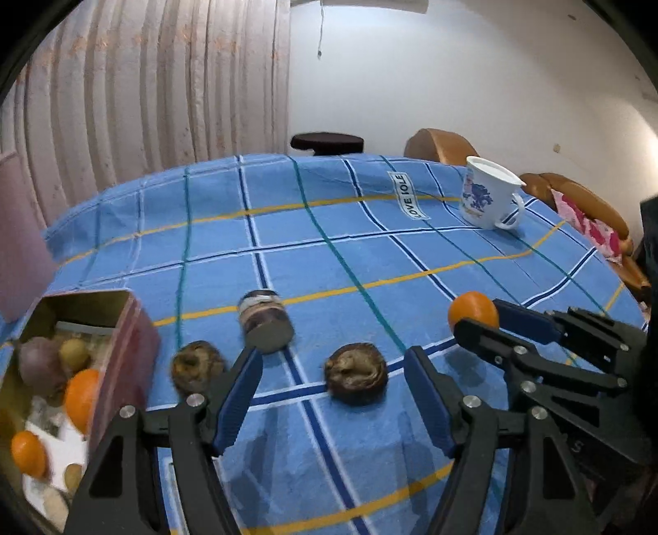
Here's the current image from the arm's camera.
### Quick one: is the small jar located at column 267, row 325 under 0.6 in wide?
Nope.

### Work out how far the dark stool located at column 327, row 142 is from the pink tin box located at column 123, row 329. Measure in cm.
199.4 cm.

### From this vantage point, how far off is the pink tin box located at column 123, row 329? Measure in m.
0.114 m.

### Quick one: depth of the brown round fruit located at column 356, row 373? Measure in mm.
134 mm.

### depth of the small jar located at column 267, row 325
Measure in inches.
5.9 in.

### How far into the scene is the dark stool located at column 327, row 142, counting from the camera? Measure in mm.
1755 mm.

